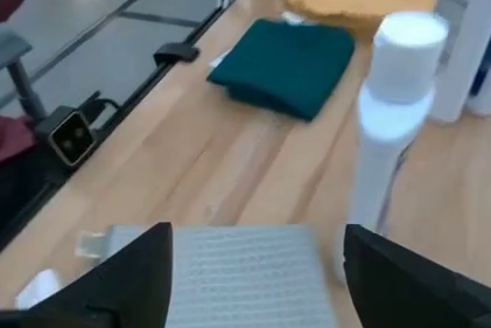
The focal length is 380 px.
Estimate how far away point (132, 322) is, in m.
0.068
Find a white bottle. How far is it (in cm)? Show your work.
Pixel: (393, 114)
Edges: (357, 109), (421, 126)
Size in the image = √((421 - 357)² + (126 - 109)²) = 66 px
Real size ≈ 2.9 cm
Depth = focal length × real size / size in the image = 380 × 2.9 / 66 = 16.7 cm
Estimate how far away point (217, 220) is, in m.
0.324
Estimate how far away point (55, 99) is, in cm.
189.0
